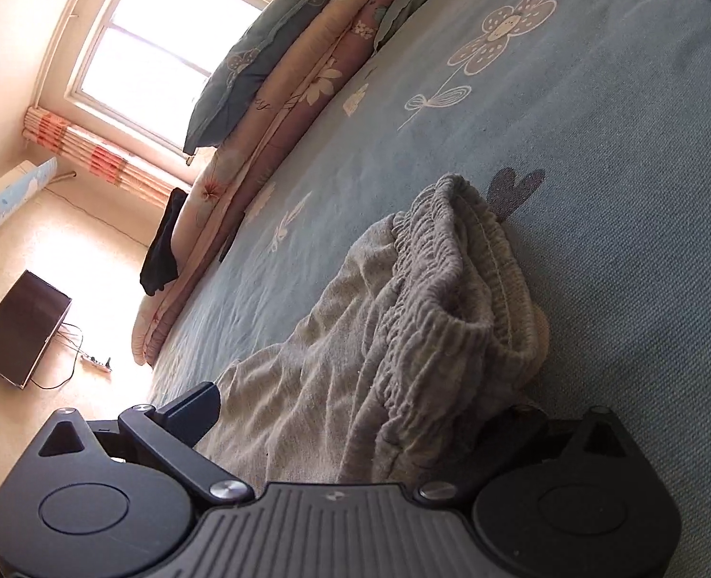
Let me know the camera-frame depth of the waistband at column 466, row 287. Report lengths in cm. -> 9.7cm
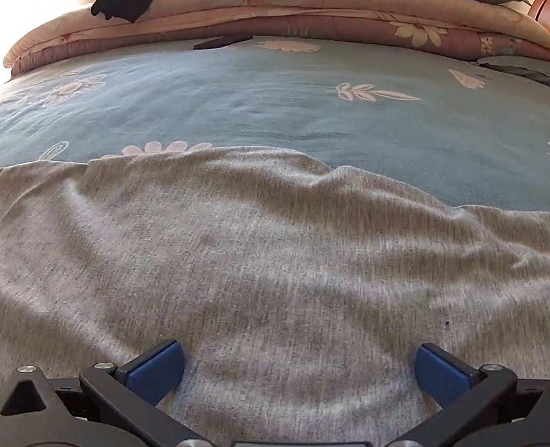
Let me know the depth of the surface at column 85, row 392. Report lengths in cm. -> 7.2cm
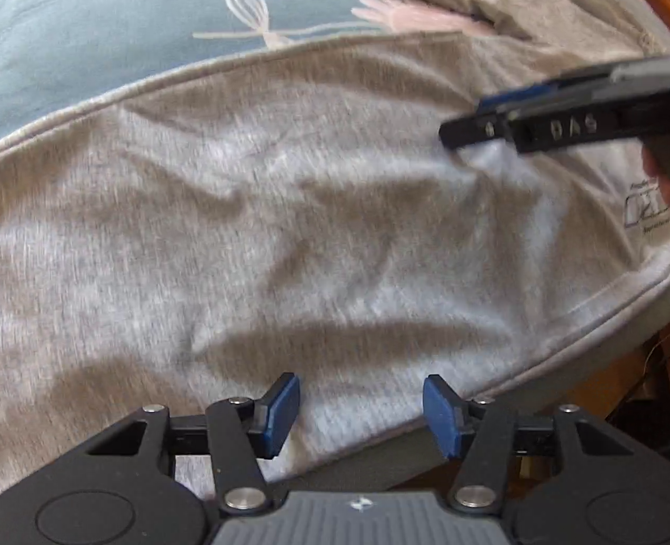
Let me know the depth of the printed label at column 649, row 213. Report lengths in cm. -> 27.8cm
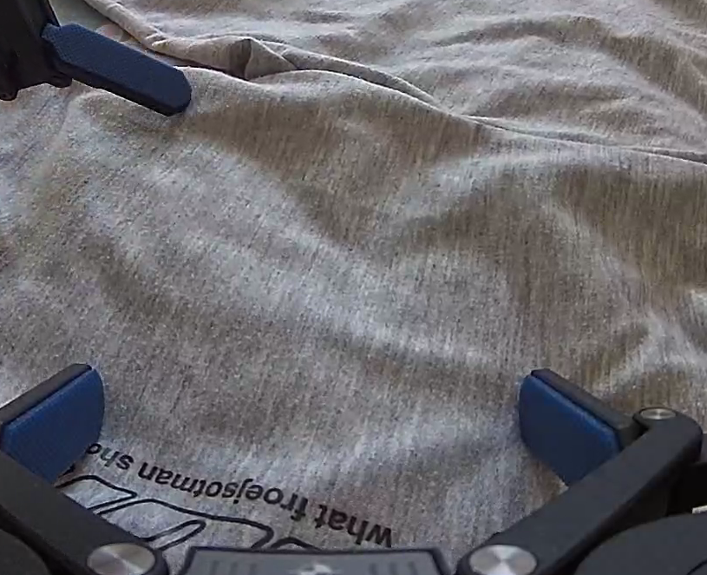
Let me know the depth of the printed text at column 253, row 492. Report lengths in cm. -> 13.1cm
